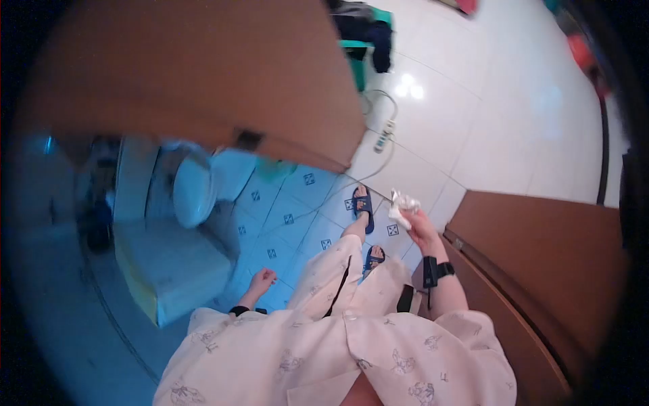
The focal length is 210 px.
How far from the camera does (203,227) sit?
60.05 inches

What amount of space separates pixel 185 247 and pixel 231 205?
633 millimetres

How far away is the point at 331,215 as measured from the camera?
124.7 centimetres

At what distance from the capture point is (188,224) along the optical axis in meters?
1.327

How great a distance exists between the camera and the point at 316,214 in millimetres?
1276

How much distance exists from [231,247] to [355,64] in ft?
4.914

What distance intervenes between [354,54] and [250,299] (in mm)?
1086

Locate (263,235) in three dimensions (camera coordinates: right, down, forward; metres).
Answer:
(-0.385, 0.235, 1.386)

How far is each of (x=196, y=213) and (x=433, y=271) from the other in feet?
4.469

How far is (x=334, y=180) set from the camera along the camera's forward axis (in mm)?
1218

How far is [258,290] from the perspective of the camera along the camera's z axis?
1.745 ft

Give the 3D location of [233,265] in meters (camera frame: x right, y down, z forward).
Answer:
(-0.655, 0.491, 1.437)

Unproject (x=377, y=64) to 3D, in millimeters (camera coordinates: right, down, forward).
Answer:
(259, -610, 755)

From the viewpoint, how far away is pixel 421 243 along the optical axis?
0.467 meters

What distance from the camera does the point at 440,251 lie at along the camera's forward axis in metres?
0.434

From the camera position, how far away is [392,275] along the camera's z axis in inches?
25.53
